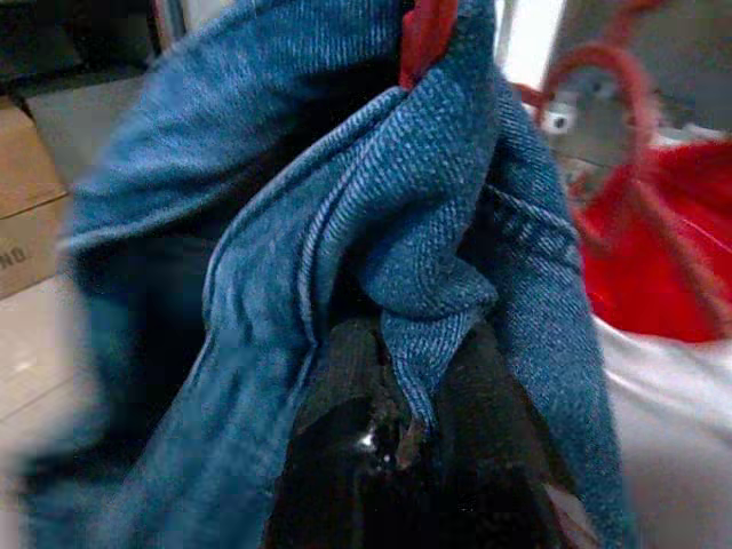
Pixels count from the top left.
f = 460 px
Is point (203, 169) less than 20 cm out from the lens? yes
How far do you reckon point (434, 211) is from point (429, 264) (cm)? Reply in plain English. As the crow flies, point (434, 211) to point (429, 264) is 0.8 cm.
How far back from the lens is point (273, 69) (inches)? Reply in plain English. The camera is separated from point (273, 69) by 3.5 in.
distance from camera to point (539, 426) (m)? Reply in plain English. From the viewpoint of this photo, point (539, 426) is 0.063 m away.
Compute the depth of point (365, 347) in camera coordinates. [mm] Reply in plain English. Point (365, 347) is at a depth of 72 mm.
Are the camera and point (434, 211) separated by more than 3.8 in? no
